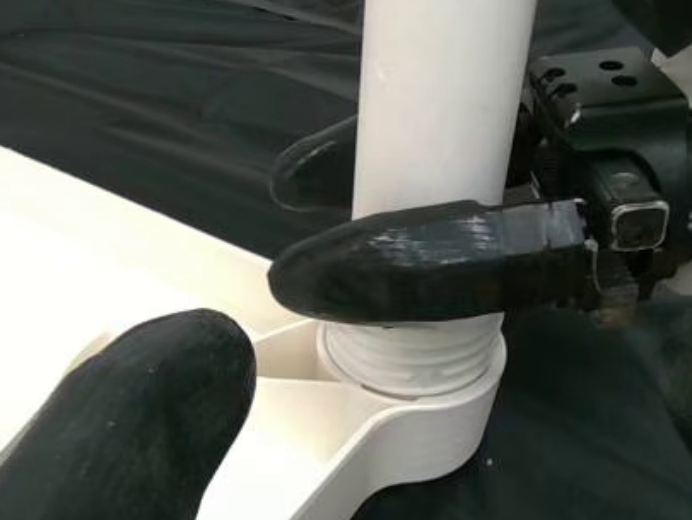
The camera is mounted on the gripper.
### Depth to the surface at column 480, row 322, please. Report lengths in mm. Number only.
166

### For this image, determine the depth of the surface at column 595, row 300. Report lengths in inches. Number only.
5.6

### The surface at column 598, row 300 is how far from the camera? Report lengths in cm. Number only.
14.3

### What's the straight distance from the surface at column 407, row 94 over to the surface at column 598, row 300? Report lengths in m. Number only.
0.059

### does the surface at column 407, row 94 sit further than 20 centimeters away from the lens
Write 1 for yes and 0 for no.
0

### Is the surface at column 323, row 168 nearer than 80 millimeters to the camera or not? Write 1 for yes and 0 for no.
0

